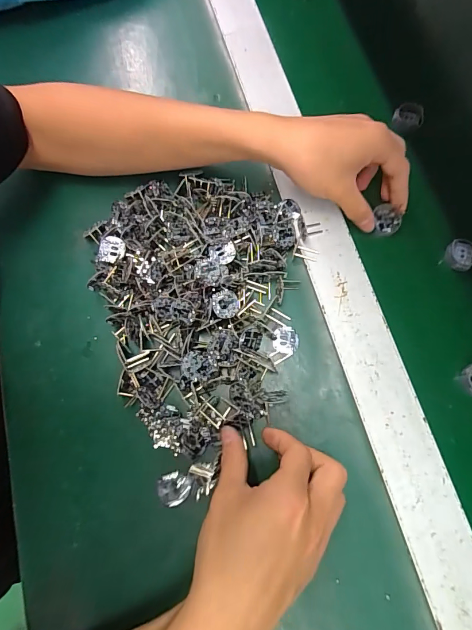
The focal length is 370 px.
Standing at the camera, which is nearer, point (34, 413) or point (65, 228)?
point (34, 413)

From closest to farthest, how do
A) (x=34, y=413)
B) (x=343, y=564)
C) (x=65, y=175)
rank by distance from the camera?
(x=343, y=564), (x=34, y=413), (x=65, y=175)

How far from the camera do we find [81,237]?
35.8 centimetres

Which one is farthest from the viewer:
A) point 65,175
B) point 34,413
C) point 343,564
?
point 65,175

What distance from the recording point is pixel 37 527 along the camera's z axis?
301mm

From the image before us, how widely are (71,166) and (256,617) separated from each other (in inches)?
14.68

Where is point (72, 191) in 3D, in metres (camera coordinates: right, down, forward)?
(-0.170, -0.130, 0.376)

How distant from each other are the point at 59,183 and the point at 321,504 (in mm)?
377

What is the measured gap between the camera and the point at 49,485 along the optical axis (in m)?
0.307

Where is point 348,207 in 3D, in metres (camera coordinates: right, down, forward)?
(0.102, -0.098, 0.331)

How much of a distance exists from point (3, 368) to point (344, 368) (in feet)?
1.004

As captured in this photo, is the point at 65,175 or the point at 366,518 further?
the point at 65,175

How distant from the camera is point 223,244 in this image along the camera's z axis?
0.325 m

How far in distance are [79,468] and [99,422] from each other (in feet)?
0.127

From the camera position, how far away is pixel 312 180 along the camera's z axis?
307 millimetres

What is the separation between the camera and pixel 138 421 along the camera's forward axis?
1.057ft

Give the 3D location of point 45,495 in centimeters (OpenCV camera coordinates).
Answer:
(-15.5, 14.6, 30.5)

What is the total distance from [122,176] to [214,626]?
1.191 feet

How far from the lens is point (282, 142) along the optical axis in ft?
0.950

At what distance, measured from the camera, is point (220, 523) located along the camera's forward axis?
0.237 m

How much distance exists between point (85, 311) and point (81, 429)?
105 mm

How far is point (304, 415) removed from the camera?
31.4cm

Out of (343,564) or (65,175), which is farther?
(65,175)
